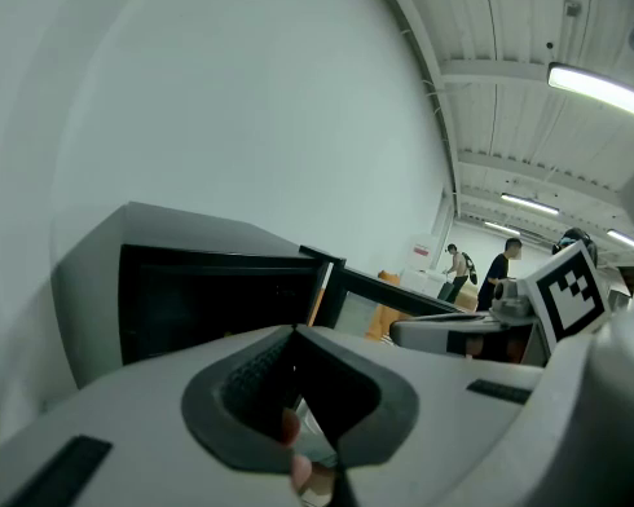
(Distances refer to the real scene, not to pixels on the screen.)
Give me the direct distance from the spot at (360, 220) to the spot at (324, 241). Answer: approx 13.1 inches
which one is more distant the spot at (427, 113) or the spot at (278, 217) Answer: I'd go with the spot at (427, 113).
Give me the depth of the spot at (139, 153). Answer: The camera is 12.5 inches from the spot at (139, 153).
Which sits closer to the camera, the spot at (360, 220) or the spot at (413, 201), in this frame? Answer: That's the spot at (360, 220).
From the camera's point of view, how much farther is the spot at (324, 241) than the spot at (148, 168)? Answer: By about 25.0 inches.
